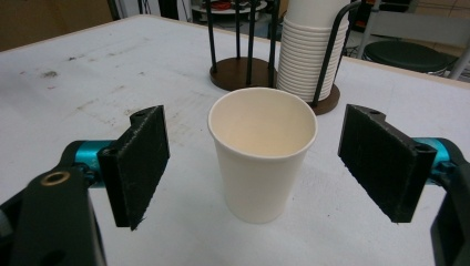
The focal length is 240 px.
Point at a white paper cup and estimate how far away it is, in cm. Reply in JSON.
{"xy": [263, 126], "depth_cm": 19.8}
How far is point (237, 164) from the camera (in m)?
0.15
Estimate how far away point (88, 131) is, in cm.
29.2
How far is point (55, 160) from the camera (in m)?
0.26
